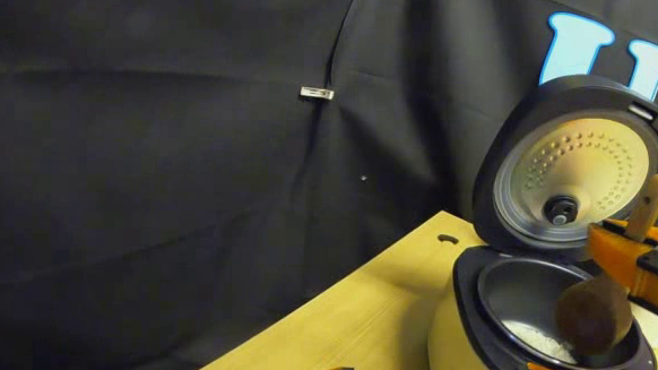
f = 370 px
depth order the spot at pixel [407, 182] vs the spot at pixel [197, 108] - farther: spot at pixel [407, 182]
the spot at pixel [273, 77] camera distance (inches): 31.2
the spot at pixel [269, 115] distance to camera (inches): 32.9
